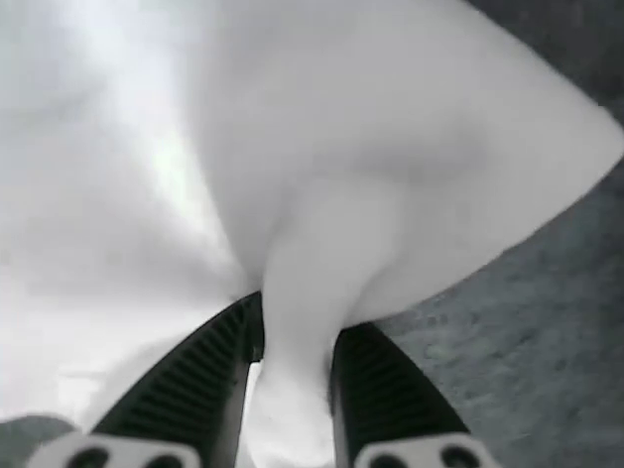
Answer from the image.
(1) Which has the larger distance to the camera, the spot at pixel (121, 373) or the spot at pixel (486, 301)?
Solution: The spot at pixel (121, 373).
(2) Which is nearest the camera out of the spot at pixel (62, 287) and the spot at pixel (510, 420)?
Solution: The spot at pixel (62, 287).
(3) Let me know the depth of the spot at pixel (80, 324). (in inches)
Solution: Roughly 7 inches.
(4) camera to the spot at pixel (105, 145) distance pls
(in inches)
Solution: Roughly 5 inches.
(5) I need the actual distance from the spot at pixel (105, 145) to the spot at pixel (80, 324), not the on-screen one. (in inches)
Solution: Roughly 3 inches.
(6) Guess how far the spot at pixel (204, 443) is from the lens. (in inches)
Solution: Roughly 4 inches.
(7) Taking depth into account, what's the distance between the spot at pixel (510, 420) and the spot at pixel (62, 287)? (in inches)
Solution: Roughly 7 inches.
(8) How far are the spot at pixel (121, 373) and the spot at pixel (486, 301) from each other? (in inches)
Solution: Roughly 6 inches.
